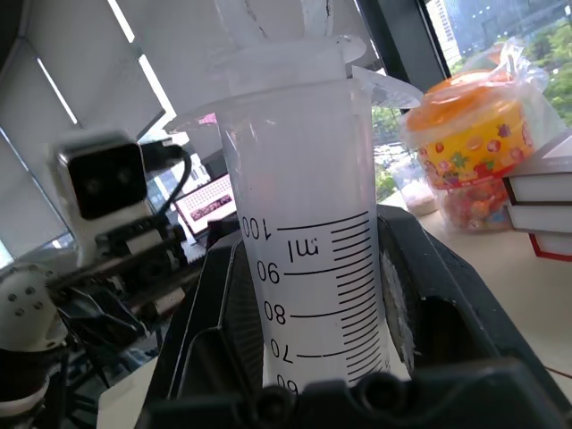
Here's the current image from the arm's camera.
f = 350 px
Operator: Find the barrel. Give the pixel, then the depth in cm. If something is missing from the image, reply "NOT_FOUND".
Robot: 313,267, 7.6 cm
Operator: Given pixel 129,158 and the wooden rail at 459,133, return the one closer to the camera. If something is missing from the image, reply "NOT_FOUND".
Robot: NOT_FOUND
